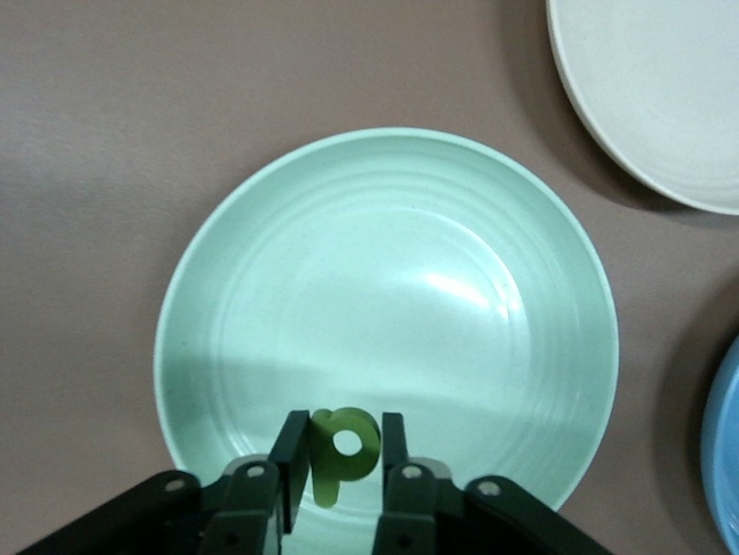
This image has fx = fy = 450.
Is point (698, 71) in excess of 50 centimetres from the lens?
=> no
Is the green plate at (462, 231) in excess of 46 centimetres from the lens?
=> no
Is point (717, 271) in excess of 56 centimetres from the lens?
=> no
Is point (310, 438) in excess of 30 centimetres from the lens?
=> no
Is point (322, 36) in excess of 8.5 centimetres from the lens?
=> yes
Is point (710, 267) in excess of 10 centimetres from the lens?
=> yes
